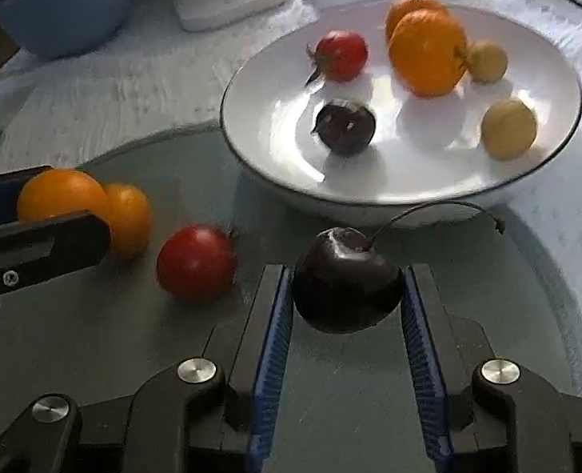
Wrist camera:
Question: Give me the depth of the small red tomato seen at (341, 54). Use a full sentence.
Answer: The small red tomato seen at (341, 54) appears at a camera distance of 10.2 inches.

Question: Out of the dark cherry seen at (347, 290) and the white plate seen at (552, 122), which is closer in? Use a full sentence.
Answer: Out of the dark cherry seen at (347, 290) and the white plate seen at (552, 122), closest to the camera is the dark cherry.

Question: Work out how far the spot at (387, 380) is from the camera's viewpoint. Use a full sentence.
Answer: The camera sees the spot at (387, 380) at a depth of 6.5 inches.

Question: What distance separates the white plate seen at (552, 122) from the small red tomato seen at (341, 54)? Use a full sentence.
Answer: Measured point to point, the white plate seen at (552, 122) and the small red tomato seen at (341, 54) are 4.8 inches apart.

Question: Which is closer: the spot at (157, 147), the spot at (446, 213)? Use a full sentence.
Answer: Of the spot at (157, 147) and the spot at (446, 213), the camera is closer to the spot at (446, 213).

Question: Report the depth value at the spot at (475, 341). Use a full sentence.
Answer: From the viewpoint of this photo, the spot at (475, 341) is 3.7 inches away.

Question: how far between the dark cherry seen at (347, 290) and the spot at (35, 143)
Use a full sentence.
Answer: The segment joining the dark cherry seen at (347, 290) and the spot at (35, 143) has a length of 11.5 inches.

